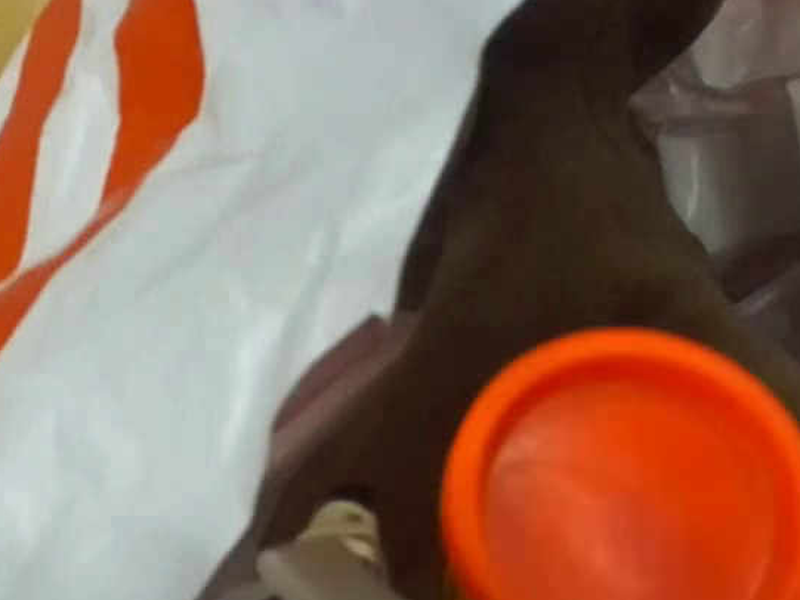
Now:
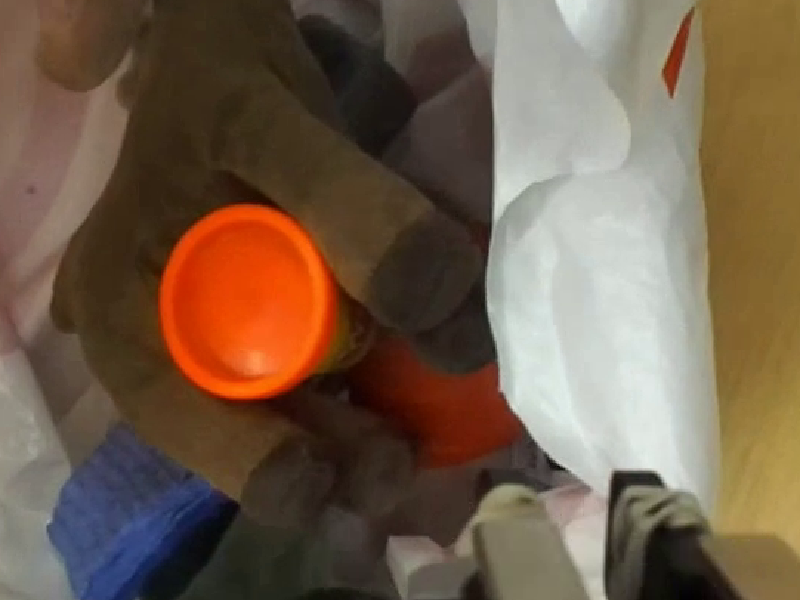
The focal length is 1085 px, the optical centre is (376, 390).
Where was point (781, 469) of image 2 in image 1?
out of view
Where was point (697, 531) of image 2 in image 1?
on the gripper
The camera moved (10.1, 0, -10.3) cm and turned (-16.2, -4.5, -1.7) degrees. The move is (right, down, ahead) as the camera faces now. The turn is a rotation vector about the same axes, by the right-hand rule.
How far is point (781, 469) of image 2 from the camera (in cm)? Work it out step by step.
Same point in image 1: out of view, so can't triangulate
Depth by eye ~ 36.3 cm
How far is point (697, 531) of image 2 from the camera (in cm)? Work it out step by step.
Same point in image 1: it moves with the camera, so can't triangulate
Depth by eye ~ 14.8 cm
